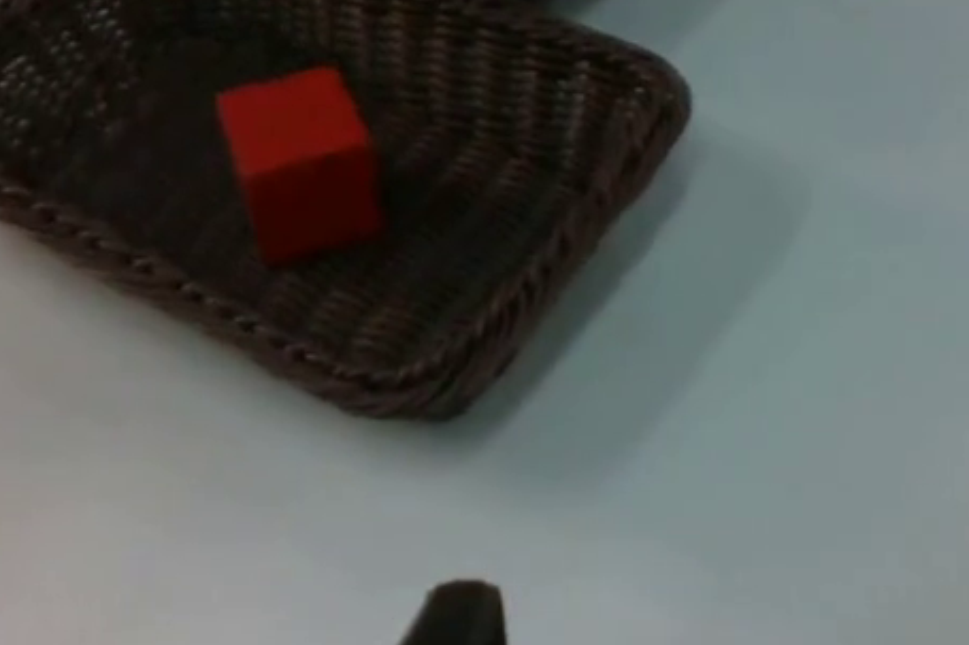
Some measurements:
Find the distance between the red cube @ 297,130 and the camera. ~49.0 cm
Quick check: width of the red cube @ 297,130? ~5.0 cm
